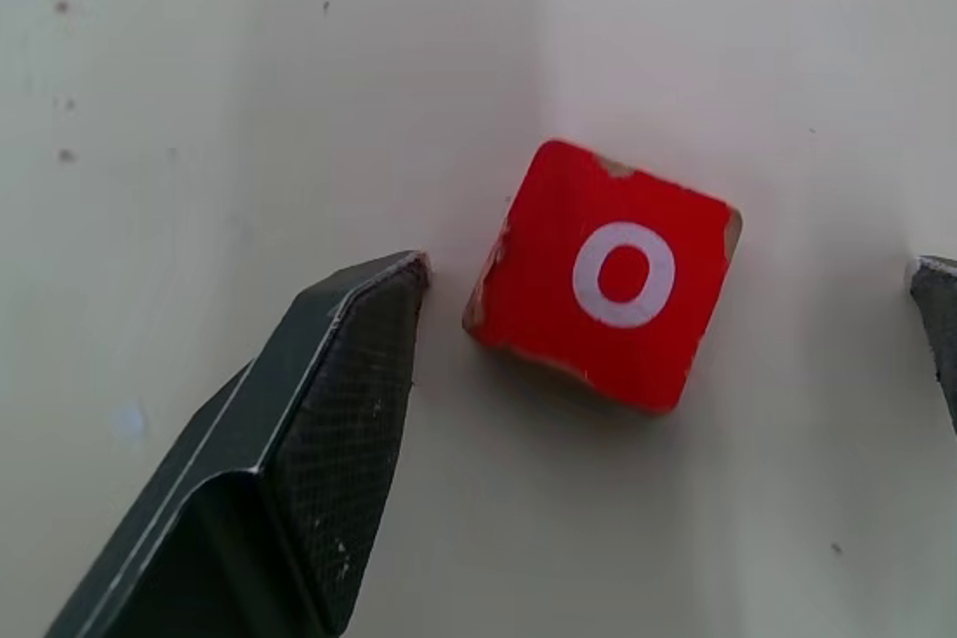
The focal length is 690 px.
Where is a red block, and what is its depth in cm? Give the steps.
Position in the image: (600, 282)
Opposite edges: (501, 236), (708, 316)
Apparent span = √((708 − 501)² + (316 − 236)²) = 222 px
True span ≈ 2.9 cm
Distance = focal length × true span ÷ apparent span = 690 × 2.9 ÷ 222 = 9.0 cm
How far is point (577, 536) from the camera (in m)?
0.087
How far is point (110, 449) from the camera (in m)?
0.088
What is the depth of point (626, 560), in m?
0.087
